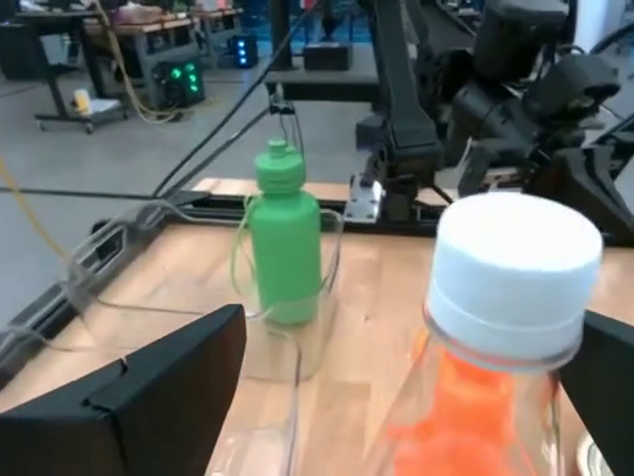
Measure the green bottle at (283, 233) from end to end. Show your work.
Real size ≈ 19.4 cm
Endpoints: (283, 140), (283, 323)
Size in pixels = 323 - 140 = 183 px
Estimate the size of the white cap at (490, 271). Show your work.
Real size ≈ 2.8 cm
Endpoints: (434, 260), (590, 292)
Size in pixels = √((590 - 434)² + (292 - 260)²) = 159 px
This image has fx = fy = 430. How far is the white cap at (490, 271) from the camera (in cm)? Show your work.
Depth = focal length · real size / size in pixels = 430 · 2.8 / 159 = 7.6 cm
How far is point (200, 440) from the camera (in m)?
0.083
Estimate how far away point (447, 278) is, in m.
0.080
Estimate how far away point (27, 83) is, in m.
4.620
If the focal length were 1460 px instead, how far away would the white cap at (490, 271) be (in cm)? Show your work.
Depth = focal length · real size / size in pixels = 1460 · 2.8 / 159 = 25.7 cm
